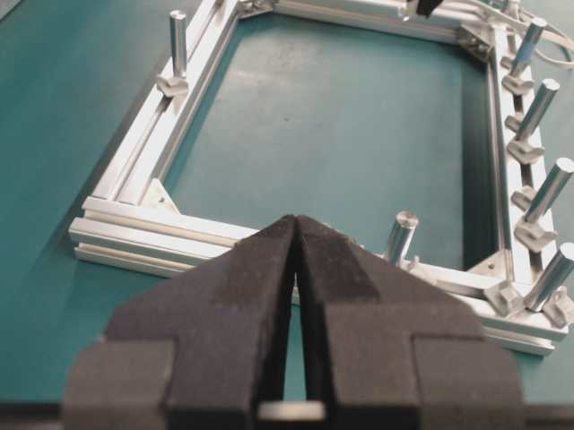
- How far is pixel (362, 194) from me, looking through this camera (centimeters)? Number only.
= 42.5
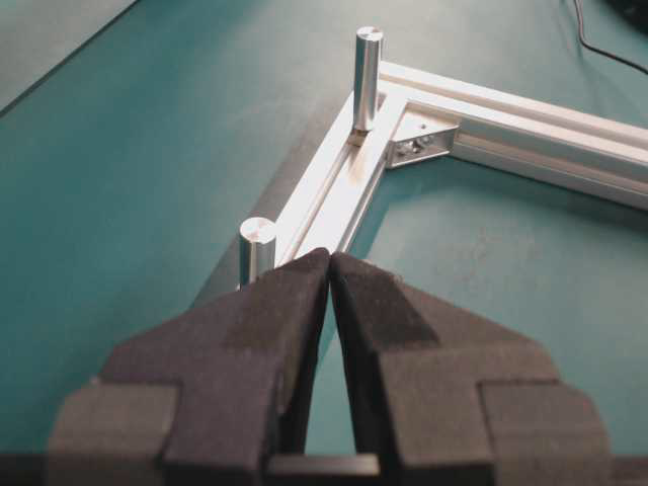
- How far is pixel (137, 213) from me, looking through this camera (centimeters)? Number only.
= 32.3
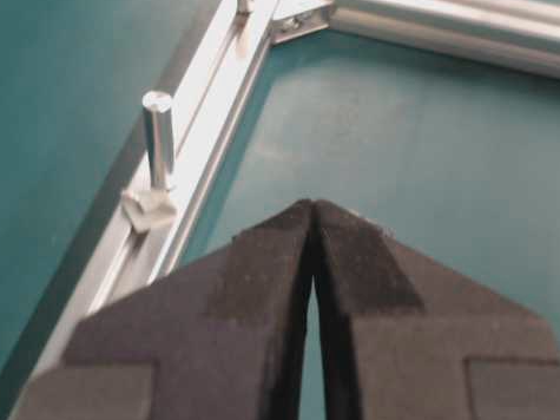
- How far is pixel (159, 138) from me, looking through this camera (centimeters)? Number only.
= 31.9
